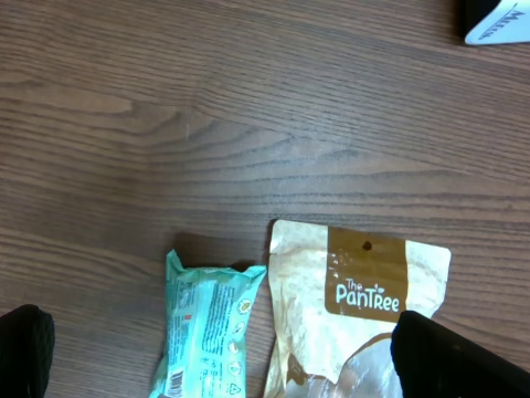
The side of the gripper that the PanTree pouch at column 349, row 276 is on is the right.
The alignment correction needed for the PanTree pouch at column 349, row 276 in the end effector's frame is 10 cm to the right and 10 cm down.
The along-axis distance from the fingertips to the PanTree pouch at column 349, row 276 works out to 15 cm.
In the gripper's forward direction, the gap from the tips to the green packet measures 14 cm.
